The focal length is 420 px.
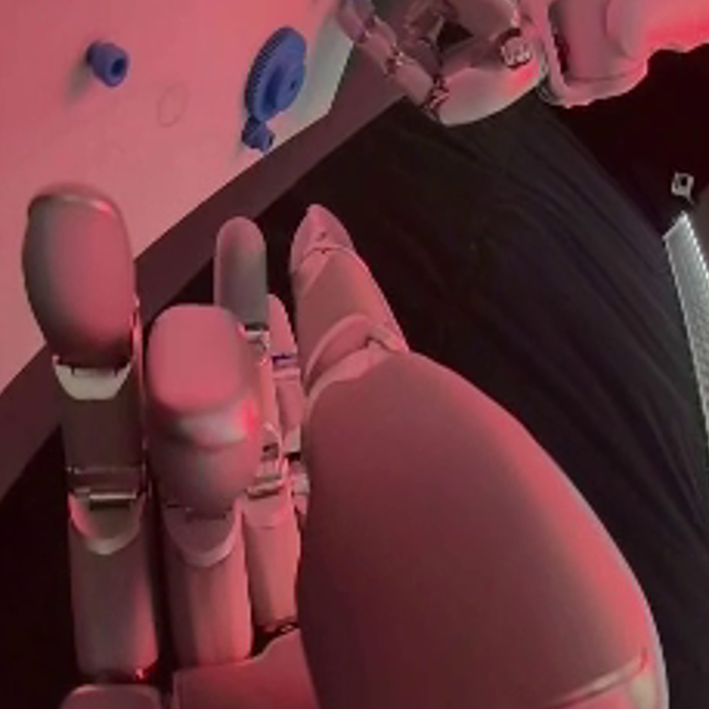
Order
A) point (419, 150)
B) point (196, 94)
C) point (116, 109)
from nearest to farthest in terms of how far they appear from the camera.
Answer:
point (116, 109)
point (196, 94)
point (419, 150)

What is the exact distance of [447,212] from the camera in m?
1.213

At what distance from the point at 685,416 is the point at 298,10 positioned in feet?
6.705

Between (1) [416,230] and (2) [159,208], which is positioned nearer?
(2) [159,208]

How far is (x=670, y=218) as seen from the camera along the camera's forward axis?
8.231 ft

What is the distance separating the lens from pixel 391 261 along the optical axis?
996mm

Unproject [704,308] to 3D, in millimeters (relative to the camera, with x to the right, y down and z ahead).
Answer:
(2180, -257, 2039)

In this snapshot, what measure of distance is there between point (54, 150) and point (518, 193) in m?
1.644

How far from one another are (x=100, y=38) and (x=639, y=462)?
151.0 centimetres

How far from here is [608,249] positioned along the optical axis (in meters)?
1.801

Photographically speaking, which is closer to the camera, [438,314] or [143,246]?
[143,246]

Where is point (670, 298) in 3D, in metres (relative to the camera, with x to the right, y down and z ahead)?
(1.930, -0.294, 2.102)

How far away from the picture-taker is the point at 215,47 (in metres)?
0.217

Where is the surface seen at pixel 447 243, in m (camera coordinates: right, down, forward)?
(0.258, -0.252, 1.139)

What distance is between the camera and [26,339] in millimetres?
201

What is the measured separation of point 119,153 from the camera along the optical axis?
0.196m

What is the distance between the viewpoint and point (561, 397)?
1091 millimetres

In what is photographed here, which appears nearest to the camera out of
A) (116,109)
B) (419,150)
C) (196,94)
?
(116,109)

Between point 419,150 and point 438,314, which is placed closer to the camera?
point 438,314

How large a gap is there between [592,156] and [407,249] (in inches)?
85.52

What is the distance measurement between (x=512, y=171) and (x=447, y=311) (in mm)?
894

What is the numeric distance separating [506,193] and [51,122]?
5.100 feet

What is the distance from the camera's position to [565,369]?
45.74 inches
